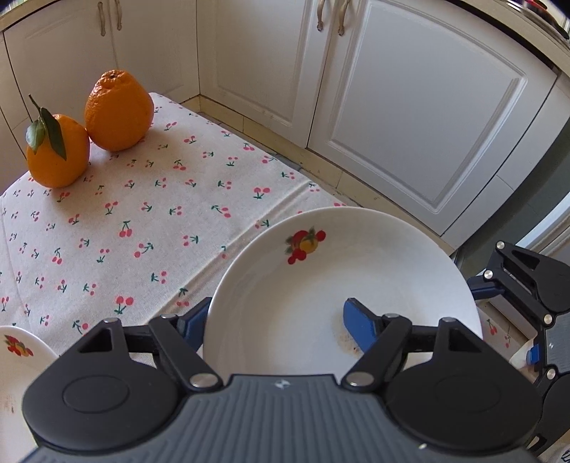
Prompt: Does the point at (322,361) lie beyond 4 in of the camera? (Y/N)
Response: Y

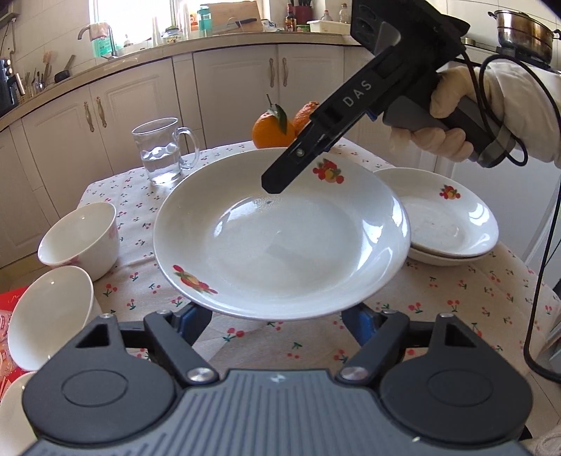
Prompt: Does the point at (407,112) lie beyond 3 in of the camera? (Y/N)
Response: Y

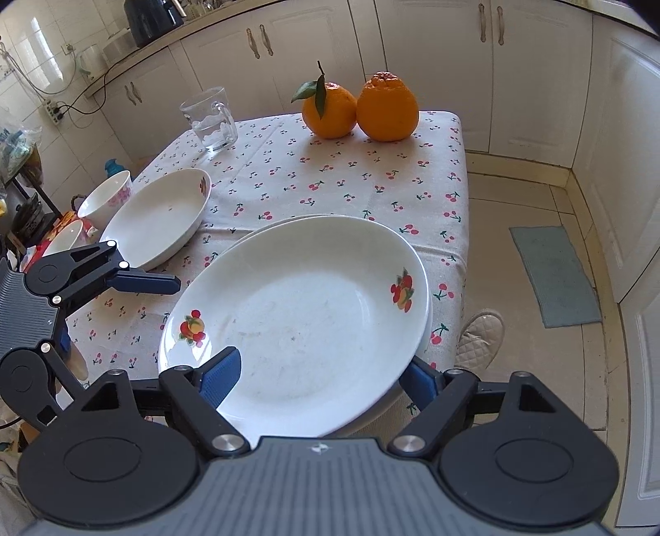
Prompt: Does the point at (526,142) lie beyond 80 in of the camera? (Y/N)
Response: N

